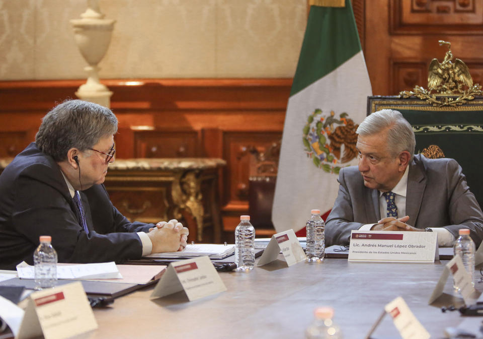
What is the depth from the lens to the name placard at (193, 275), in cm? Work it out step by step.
Opposite edges: (150, 297), (223, 283)
Actual size parallel to the image plane ~ 19.9 cm
Size in the image = sqrt((223 - 150)**2 + (297 - 283)**2) = 74 px
Focal length ~ 1250 px
Distance = focal length * actual size / size in the image = 1250 * 19.9 / 74 = 336.1 cm
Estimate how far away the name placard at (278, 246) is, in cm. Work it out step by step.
Opposite edges: (259, 259), (306, 259)
Actual size parallel to the image plane ~ 16.0 cm
Size in the image = 306 - 259 = 47 px
Distance = focal length * actual size / size in the image = 1250 * 16.0 / 47 = 425.5 cm
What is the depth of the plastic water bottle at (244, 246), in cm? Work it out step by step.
Opposite edges: (245, 215), (244, 271)
Actual size parallel to the image plane ~ 18.2 cm
Size in the image = sqrt((245 - 244)**2 + (271 - 215)**2) = 56 px
Distance = focal length * actual size / size in the image = 1250 * 18.2 / 56 = 406.2 cm
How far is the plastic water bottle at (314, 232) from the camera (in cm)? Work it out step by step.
Opposite edges: (315, 209), (315, 262)
Actual size parallel to the image plane ~ 18.7 cm
Size in the image = 262 - 209 = 53 px
Distance = focal length * actual size / size in the image = 1250 * 18.7 / 53 = 441.0 cm
